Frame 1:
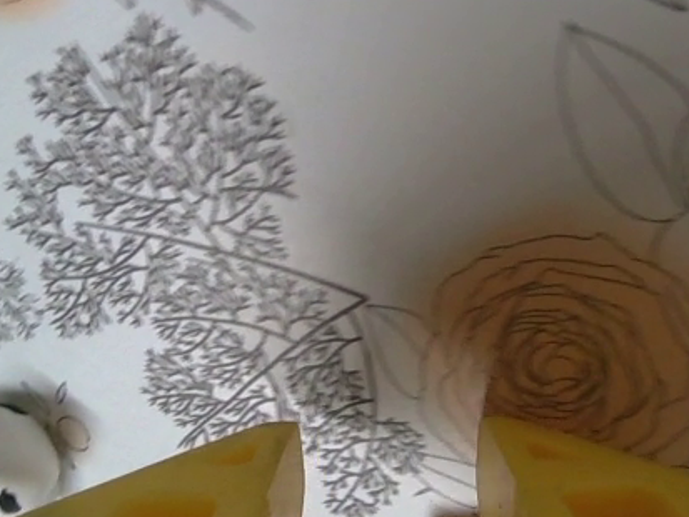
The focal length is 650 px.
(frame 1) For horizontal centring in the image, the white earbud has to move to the right.
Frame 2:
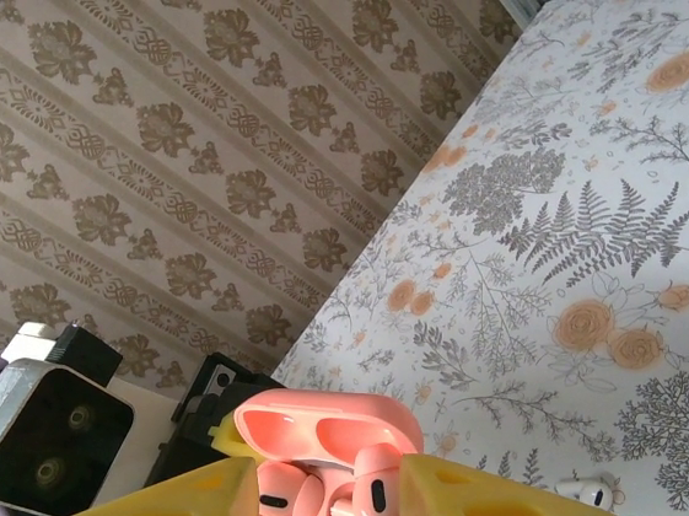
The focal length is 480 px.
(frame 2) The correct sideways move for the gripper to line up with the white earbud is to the right.
